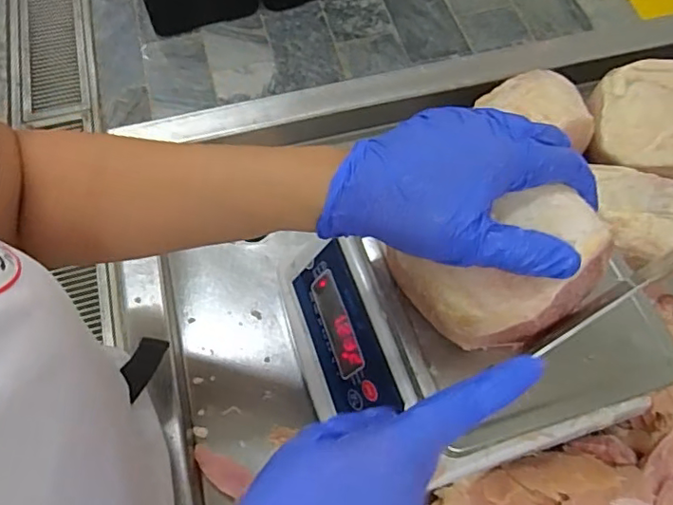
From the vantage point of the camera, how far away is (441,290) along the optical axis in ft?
1.083

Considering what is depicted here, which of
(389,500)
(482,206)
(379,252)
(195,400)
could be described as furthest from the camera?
(195,400)

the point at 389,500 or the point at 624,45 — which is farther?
the point at 624,45

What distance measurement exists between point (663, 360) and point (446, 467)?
165mm

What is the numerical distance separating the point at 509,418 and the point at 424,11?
177.7 centimetres

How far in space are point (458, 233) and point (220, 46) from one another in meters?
1.702

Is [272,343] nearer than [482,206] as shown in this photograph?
No

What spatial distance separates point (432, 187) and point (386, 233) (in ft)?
0.110

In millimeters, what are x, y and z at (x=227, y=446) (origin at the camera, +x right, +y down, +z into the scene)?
(-93, 165, 482)

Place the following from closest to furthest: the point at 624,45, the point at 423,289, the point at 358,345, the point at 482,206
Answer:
the point at 482,206 → the point at 423,289 → the point at 358,345 → the point at 624,45

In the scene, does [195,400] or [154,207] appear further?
[195,400]

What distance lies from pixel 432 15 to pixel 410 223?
1.781m

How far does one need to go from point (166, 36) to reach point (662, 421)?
178.2cm

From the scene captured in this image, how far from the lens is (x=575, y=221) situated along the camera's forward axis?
31.4cm

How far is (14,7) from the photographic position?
200.2 centimetres

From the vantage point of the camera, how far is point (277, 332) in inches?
21.46

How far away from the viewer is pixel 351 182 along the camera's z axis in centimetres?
30.1

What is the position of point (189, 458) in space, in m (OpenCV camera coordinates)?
(-0.123, 0.171, 0.470)

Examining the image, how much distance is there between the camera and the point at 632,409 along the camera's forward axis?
16.82 inches

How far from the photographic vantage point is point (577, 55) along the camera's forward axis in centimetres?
66.3

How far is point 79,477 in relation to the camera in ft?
0.757

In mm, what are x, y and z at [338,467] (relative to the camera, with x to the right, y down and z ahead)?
(1, 99, 265)

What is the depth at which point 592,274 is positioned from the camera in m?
0.317
